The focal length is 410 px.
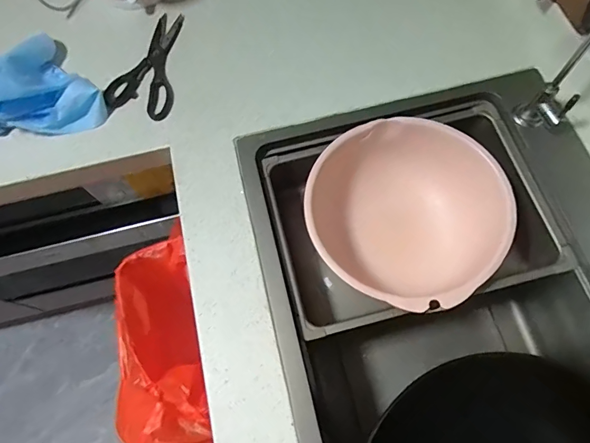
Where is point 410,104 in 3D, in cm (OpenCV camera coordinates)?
(17.6, -17.7, 61.7)

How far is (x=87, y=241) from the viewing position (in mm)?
785

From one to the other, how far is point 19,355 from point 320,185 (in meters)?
1.293

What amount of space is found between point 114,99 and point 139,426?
0.491 metres

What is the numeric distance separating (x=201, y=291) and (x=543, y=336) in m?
0.501

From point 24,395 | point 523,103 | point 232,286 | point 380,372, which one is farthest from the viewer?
point 24,395

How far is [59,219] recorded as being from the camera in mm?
760

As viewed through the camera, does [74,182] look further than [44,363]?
No

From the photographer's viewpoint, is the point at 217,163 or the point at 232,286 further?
the point at 217,163

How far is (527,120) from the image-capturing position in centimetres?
57.2

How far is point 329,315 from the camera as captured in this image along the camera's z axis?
56.2 centimetres

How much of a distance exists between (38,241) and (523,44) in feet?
3.099

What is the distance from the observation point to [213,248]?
20.68 inches

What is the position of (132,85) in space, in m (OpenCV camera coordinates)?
(-0.268, -0.225, 0.671)

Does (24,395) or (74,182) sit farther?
(24,395)

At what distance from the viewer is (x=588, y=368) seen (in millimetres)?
545

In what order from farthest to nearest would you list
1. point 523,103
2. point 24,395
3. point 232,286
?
point 24,395, point 523,103, point 232,286

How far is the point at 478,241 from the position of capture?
0.561 meters

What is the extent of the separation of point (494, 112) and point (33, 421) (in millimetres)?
1476

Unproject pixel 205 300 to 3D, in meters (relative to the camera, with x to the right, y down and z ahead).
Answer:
(-0.109, 0.097, 0.496)

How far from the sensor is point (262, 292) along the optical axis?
0.502 metres

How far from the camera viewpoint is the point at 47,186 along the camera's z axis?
24.77 inches

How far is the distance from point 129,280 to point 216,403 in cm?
29.7
